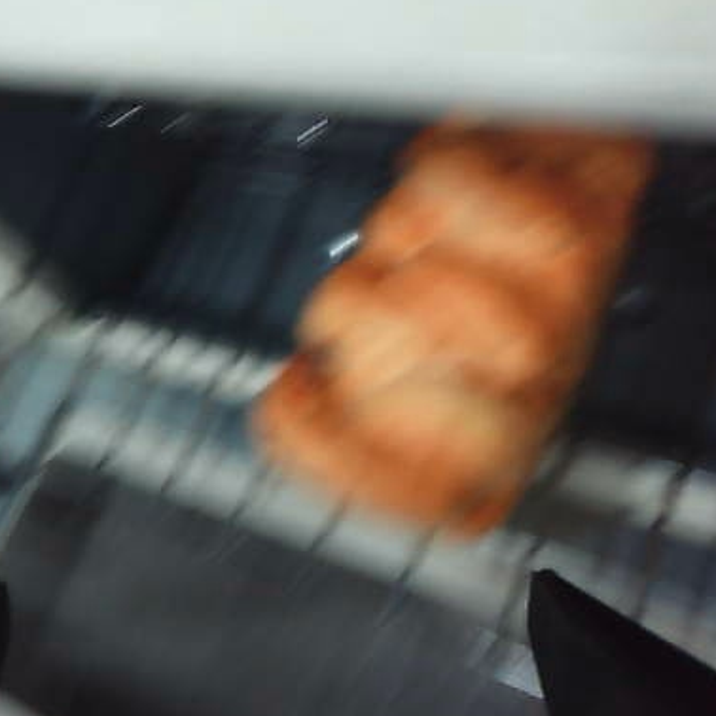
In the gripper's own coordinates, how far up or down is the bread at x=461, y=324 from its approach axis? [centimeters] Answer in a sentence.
The gripper's vertical error to the bread at x=461, y=324, expressed in its own frame, is 2.6 cm up.
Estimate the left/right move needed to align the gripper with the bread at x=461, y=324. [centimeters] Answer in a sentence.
The left/right displacement of the bread at x=461, y=324 relative to the tool tip is 3.6 cm to the right.
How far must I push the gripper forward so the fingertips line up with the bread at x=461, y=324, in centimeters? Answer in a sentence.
The approach-axis offset between the TCP and the bread at x=461, y=324 is 5.1 cm.
